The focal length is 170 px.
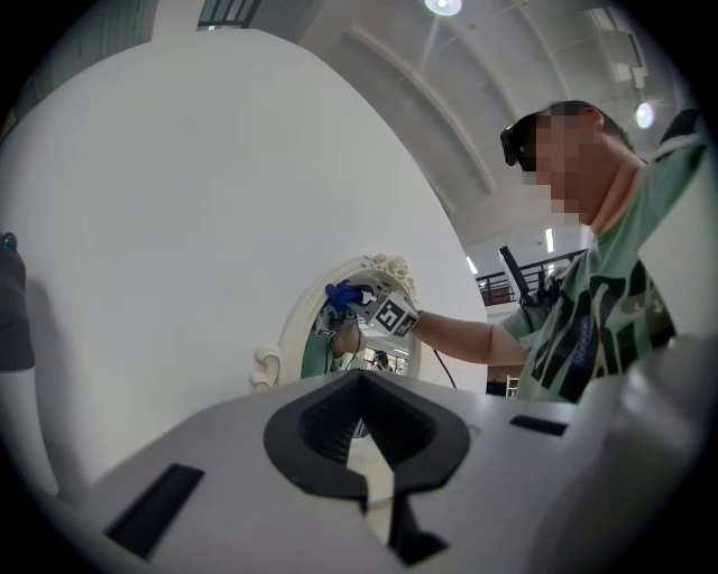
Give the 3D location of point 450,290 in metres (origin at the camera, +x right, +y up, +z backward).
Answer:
(0.603, -0.029, -1.052)

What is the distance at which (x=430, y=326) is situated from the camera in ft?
1.320

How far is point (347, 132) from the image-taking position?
2.426 feet

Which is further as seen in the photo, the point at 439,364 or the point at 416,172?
the point at 416,172

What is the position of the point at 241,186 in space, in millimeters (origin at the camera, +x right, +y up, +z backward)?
(-325, 275, -369)

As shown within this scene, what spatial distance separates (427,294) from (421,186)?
95.6 centimetres

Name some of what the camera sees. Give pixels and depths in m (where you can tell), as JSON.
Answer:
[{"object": "cloth", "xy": [341, 295], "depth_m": 0.430}, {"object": "mirror", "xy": [315, 342]}]

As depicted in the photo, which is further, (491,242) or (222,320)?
(491,242)

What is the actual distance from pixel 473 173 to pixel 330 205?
5.574m

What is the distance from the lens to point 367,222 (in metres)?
0.650

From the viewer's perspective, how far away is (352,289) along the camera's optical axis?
440mm

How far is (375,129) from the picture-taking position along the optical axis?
3.262 ft

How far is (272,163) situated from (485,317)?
231.6cm

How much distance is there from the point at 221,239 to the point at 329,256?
29.1 centimetres

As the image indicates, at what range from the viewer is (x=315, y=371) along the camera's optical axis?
409 millimetres

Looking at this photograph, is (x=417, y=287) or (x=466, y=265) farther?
(x=466, y=265)

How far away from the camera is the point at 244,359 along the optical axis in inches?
12.21

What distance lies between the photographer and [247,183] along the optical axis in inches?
14.93
